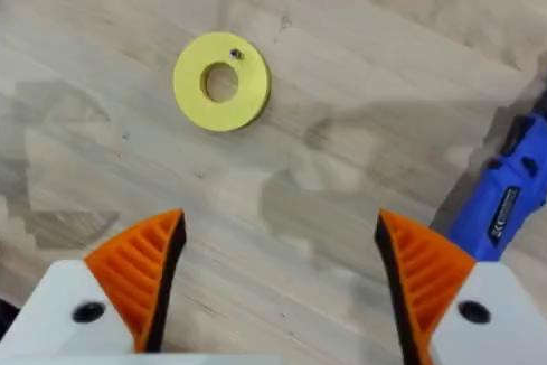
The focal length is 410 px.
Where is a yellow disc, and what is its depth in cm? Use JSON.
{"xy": [222, 81], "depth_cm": 38.9}
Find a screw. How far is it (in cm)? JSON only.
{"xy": [234, 52], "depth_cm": 36.3}
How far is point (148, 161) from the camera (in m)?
0.417
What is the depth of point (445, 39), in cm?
35.6
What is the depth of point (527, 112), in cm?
35.6
